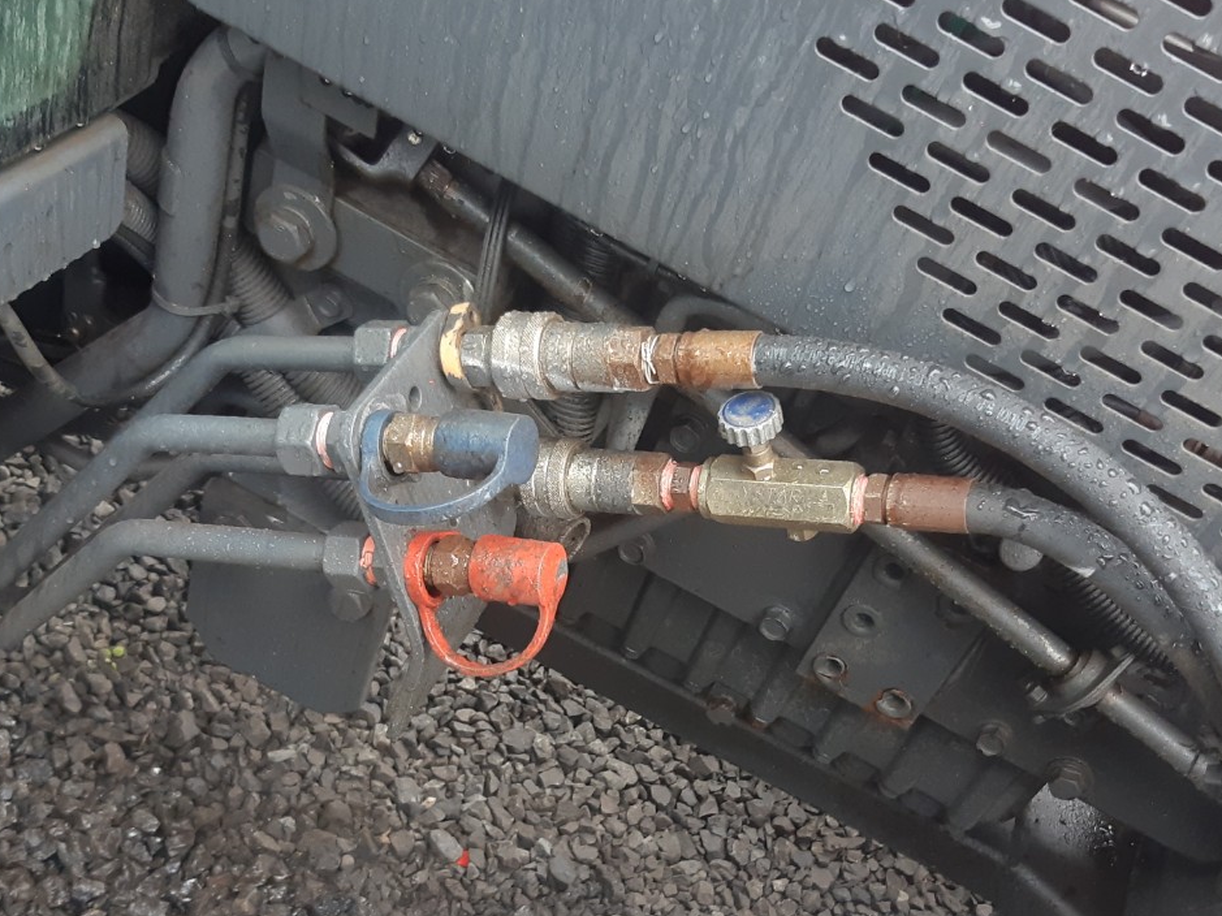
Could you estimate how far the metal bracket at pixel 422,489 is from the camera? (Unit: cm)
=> 89.8 cm
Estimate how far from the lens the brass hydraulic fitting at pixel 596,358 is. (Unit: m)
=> 0.899 m
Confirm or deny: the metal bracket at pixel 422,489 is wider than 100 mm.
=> no
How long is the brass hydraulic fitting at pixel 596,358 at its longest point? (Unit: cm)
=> 13.1 cm
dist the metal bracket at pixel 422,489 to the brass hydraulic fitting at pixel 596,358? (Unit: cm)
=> 9.3 cm
